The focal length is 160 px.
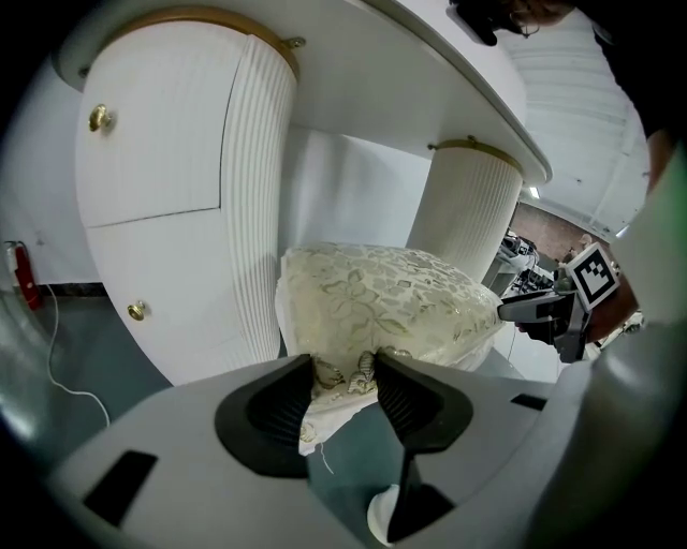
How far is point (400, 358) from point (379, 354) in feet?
0.047

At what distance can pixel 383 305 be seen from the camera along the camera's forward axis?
11.6cm

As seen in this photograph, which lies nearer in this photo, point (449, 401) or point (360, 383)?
point (449, 401)

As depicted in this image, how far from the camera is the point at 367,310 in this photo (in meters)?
0.112

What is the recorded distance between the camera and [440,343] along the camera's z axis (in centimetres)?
10.7

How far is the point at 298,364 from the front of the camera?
79 mm

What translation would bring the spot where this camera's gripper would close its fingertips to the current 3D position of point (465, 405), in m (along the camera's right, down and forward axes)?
(0.033, -0.009, -0.072)

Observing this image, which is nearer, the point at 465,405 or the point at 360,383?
the point at 465,405

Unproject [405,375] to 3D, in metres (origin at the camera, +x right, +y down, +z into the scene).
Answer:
(0.028, 0.046, 0.065)

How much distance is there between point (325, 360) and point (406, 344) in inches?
2.14

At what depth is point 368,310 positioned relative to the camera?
112mm

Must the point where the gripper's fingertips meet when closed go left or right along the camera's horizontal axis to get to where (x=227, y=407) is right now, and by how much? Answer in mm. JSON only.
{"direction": "left", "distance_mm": 47}

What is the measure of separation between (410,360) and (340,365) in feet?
0.137

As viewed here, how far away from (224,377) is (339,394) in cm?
6.9

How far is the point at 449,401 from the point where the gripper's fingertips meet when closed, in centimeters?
7.5

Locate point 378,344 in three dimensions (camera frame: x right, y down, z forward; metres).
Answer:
(0.023, 0.045, 0.099)

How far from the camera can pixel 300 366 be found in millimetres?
77

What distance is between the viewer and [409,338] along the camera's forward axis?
0.103 metres

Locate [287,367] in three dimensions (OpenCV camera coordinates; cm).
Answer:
(-2.9, 4.7, 7.4)

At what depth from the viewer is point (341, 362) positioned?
0.306 feet

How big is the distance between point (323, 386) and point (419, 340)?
72mm

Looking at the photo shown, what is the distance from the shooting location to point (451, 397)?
0.142 ft

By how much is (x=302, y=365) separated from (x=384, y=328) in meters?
0.058
